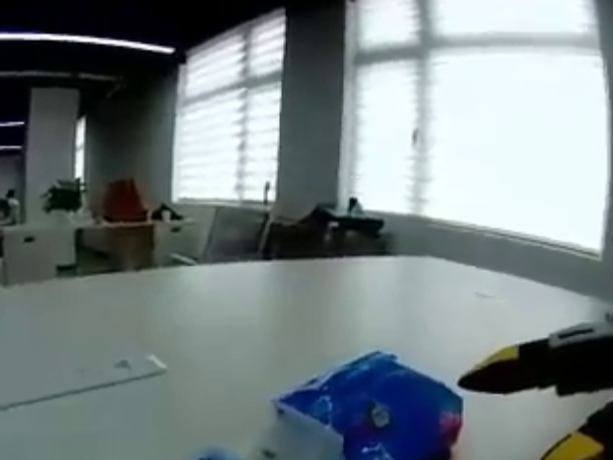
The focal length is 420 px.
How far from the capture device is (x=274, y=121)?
357.4 centimetres

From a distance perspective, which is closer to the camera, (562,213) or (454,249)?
(562,213)

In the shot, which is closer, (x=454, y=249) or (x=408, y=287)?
(x=408, y=287)

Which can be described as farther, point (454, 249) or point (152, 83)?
point (152, 83)

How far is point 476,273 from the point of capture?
59.45 inches

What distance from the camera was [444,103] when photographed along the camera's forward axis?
2.39 metres

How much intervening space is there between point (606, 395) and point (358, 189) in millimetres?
2549

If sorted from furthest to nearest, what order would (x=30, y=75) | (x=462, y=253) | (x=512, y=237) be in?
1. (x=30, y=75)
2. (x=462, y=253)
3. (x=512, y=237)

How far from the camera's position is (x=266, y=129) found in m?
3.66

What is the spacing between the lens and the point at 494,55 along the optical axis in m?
2.12

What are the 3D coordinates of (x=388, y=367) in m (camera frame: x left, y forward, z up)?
(-0.063, 0.304, -0.101)

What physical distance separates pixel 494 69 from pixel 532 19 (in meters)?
0.41

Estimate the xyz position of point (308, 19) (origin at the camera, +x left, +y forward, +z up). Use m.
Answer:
(-0.049, 3.185, 1.760)

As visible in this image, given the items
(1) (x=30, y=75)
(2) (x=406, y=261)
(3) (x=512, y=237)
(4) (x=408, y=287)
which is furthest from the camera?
(1) (x=30, y=75)

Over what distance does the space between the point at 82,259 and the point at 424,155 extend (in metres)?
2.96

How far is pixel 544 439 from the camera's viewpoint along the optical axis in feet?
1.03

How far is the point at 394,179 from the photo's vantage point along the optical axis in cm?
269.5

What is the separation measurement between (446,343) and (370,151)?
237.1 cm

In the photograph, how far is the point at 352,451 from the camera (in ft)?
0.74

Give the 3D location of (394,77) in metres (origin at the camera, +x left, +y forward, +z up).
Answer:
(-0.587, 2.671, 1.045)

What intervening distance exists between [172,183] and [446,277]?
13.258 feet

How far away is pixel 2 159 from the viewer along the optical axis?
195.89 inches

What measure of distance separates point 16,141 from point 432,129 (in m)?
5.63
